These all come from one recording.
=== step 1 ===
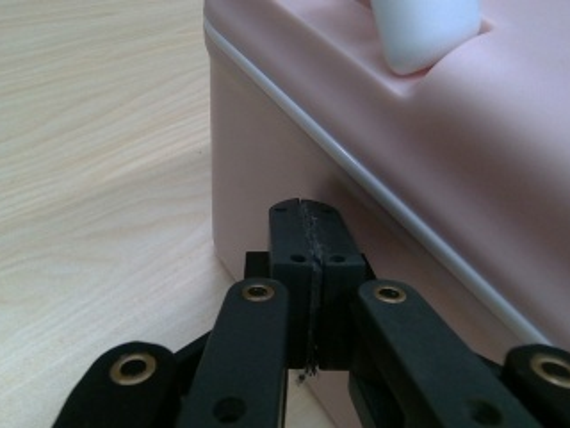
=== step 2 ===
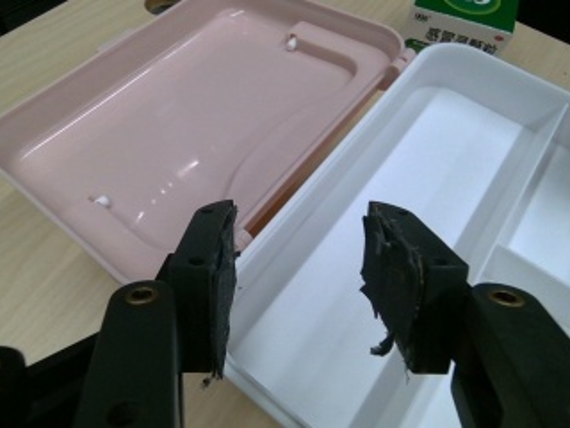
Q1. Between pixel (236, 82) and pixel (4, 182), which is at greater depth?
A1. pixel (4, 182)

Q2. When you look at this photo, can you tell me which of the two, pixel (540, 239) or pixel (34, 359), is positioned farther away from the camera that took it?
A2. pixel (34, 359)

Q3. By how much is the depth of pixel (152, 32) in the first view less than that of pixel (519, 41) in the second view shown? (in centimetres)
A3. 10 cm

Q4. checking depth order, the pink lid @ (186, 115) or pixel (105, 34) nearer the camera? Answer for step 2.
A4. the pink lid @ (186, 115)

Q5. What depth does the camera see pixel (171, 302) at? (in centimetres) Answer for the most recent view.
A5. 7 cm

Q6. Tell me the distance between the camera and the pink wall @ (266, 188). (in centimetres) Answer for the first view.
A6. 14 cm

